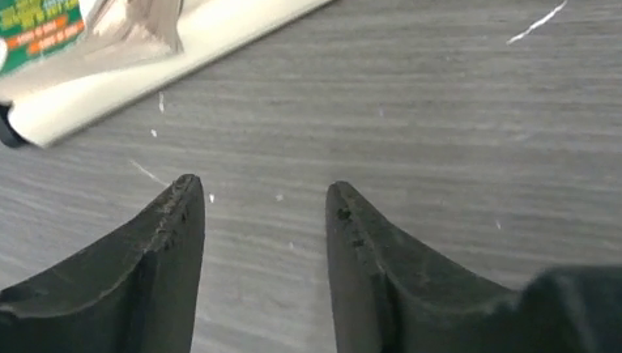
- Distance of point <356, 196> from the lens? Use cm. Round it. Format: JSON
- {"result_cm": 13}
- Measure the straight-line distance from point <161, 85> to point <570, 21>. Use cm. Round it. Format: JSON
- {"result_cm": 19}
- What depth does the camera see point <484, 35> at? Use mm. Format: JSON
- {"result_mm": 231}
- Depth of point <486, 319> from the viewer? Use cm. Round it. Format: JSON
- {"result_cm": 5}
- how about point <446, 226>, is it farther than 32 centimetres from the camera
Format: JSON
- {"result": false}
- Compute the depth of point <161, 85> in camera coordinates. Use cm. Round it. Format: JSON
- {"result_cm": 29}
